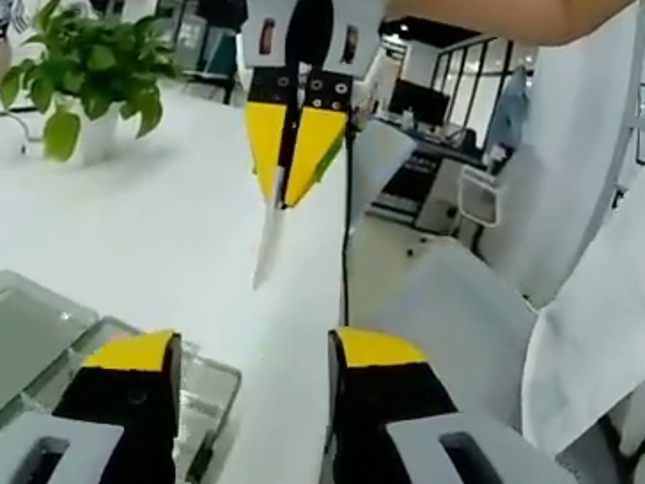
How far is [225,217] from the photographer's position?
1.904 feet

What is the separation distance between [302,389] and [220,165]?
0.624 meters

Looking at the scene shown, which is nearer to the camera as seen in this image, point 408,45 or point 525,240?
point 525,240

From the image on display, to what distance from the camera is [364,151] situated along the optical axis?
1413 millimetres

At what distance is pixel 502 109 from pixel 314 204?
2.565 meters

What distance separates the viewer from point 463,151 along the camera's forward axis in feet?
9.745

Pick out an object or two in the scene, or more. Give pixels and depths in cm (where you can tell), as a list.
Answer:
- box [57,366]: 19.4 cm
- divider [270,250]

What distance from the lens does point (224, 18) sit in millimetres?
1724

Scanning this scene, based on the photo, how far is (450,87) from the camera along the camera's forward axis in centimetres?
500.7

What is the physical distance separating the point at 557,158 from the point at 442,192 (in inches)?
42.98

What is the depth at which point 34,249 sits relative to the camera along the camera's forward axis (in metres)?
0.329

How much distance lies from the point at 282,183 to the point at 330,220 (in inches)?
21.38

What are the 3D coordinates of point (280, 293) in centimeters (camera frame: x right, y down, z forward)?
(-4.8, 6.2, 44.3)

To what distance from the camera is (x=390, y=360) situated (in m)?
0.097

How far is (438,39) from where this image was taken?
16.204 feet

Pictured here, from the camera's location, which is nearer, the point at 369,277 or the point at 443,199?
the point at 369,277

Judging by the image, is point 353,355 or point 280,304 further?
point 280,304

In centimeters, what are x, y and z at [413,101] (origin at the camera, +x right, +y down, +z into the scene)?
(91.5, -129.0, 333.4)
